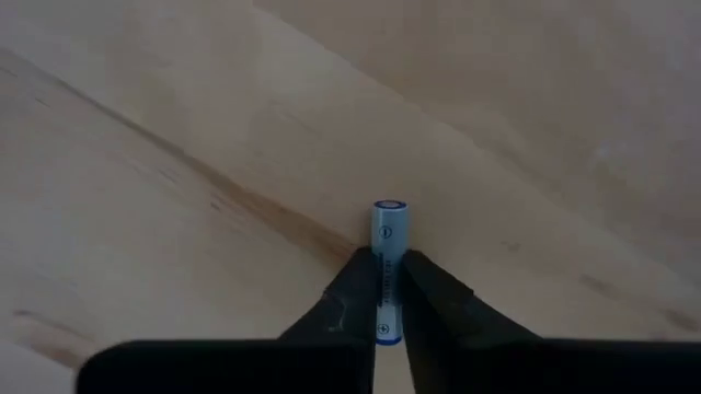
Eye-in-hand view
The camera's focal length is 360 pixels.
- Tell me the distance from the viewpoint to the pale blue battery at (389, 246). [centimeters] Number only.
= 10.0
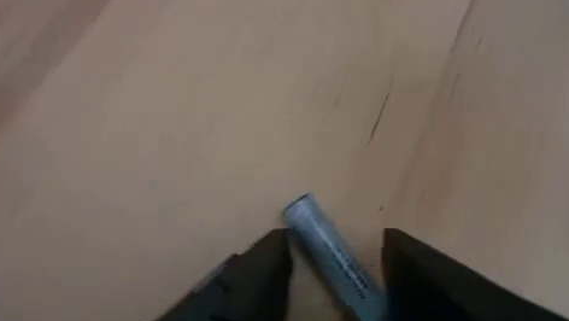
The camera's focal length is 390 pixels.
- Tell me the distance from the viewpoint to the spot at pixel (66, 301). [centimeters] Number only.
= 8.9
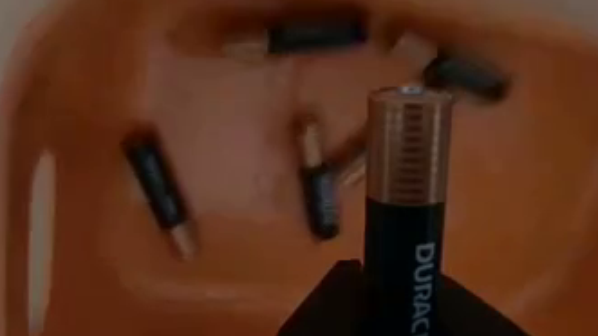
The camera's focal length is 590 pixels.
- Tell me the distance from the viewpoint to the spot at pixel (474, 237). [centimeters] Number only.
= 21.7
